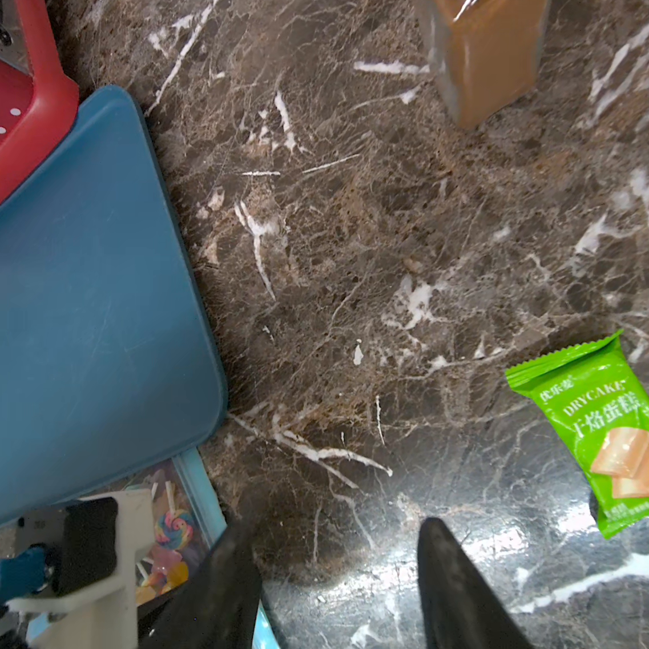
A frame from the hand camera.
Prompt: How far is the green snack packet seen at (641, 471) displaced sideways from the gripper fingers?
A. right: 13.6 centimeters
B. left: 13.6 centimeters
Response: A.

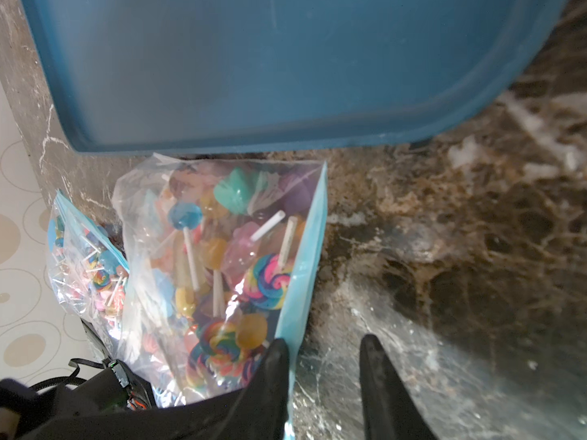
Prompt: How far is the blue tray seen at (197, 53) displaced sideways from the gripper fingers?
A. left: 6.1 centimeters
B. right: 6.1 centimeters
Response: A.

